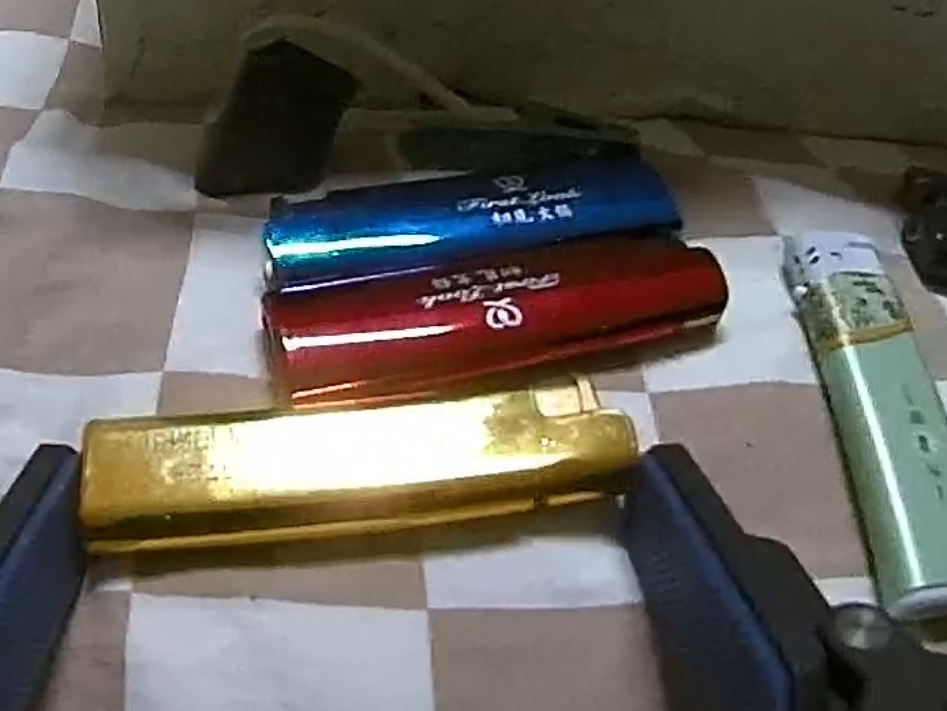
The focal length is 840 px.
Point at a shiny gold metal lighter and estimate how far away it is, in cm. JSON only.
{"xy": [356, 464], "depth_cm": 10.9}
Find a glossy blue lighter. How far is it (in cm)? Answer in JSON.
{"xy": [472, 225], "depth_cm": 14.8}
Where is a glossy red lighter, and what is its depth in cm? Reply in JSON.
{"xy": [486, 321], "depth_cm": 13.0}
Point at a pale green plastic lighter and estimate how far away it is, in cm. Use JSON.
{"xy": [895, 437], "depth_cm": 11.4}
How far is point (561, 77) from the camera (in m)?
0.195
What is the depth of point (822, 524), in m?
0.111
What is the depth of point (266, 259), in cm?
14.2
